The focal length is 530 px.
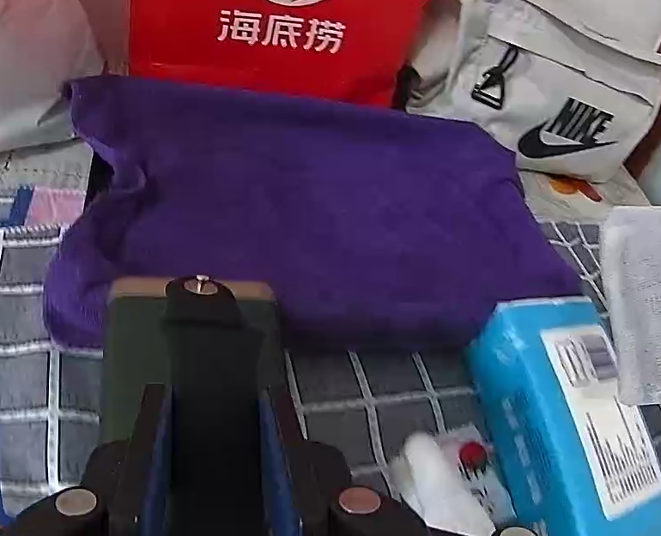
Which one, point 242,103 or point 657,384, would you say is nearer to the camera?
point 657,384

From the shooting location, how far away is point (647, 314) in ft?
0.712

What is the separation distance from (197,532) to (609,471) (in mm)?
238

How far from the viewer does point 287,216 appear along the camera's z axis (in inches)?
14.34

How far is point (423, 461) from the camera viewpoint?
0.220 meters

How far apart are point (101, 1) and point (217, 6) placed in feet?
0.480

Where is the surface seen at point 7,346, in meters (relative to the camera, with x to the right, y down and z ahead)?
(-0.171, 0.044, 0.242)

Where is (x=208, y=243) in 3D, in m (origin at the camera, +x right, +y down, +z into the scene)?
(-0.077, -0.015, 0.327)

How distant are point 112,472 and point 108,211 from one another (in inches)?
9.37

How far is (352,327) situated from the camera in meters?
0.294

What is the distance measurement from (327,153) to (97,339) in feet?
0.811

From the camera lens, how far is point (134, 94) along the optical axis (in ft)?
1.188

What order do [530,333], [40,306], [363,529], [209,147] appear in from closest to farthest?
1. [363,529]
2. [40,306]
3. [530,333]
4. [209,147]

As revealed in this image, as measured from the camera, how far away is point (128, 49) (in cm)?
36.5

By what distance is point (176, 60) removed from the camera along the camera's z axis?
0.374 m

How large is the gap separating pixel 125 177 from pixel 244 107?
13.3 cm

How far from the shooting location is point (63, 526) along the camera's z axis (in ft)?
0.202

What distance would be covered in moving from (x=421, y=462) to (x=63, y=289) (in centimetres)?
18.7

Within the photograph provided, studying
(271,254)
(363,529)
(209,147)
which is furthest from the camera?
(209,147)

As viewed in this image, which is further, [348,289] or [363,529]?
[348,289]

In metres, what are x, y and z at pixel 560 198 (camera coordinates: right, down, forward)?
(0.247, -0.071, 0.520)

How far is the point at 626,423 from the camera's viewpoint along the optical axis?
27.0 centimetres

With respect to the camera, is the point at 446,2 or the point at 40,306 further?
the point at 446,2
